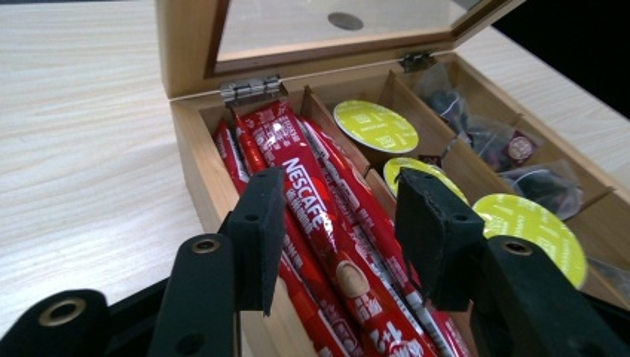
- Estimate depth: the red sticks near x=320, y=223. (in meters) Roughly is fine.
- 0.14 meters.
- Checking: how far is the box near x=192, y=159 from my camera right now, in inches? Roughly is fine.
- 6 inches.
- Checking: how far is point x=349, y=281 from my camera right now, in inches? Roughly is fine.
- 5 inches.
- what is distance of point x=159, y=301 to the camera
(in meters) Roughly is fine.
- 0.07 meters.
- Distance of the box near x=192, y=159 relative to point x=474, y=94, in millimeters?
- 216 millimeters.
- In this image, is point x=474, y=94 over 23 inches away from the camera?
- No.
